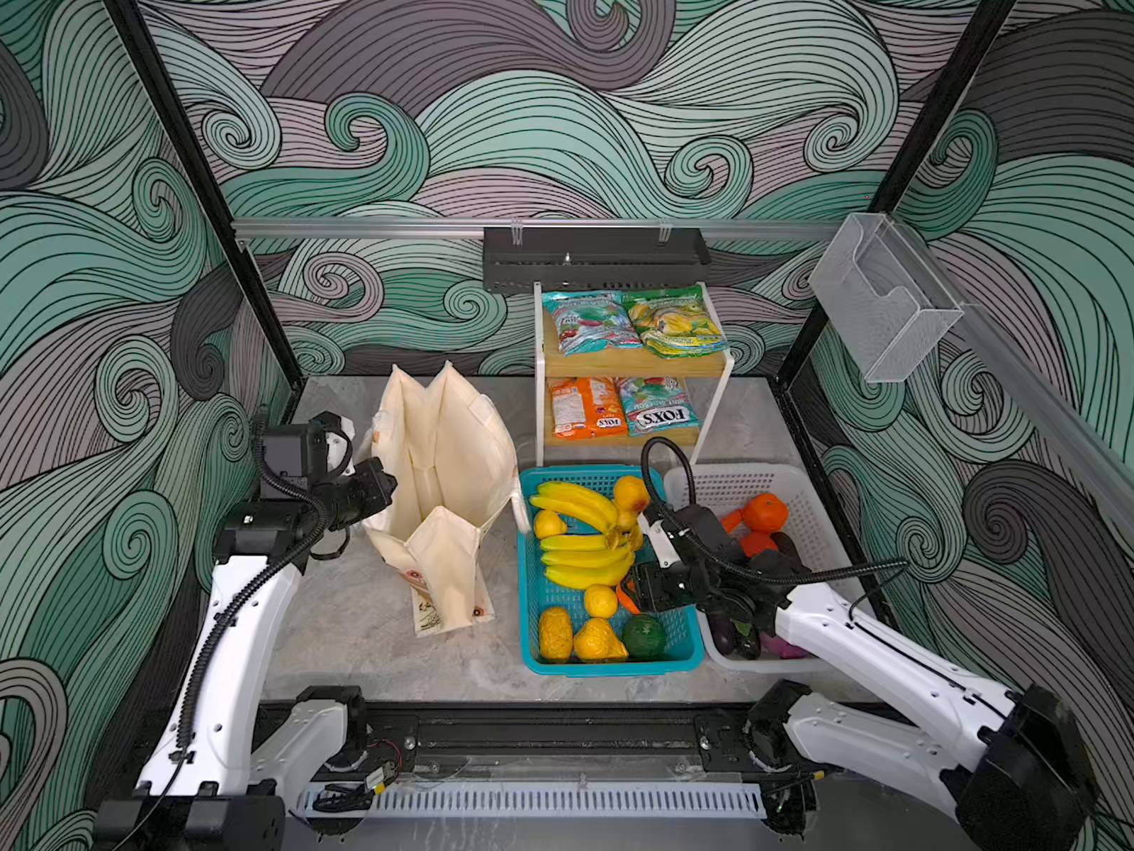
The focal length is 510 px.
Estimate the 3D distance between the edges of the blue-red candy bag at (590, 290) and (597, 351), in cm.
12.7
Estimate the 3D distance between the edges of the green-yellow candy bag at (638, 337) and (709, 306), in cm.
13.7
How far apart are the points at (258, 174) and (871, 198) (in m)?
1.103
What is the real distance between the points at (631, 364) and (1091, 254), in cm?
54.8
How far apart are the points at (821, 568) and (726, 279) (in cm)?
58.3
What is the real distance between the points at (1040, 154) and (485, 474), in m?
0.872
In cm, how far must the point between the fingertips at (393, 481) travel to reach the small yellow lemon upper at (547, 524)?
31.6
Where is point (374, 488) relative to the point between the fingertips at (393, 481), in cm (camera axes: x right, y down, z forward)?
0.2, -0.5, -10.8
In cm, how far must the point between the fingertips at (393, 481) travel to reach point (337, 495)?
15.0
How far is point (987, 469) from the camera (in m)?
0.748
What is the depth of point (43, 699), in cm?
61.4
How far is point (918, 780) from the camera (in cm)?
48.8
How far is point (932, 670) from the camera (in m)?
0.452
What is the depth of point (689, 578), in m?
0.668
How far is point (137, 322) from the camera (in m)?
0.764
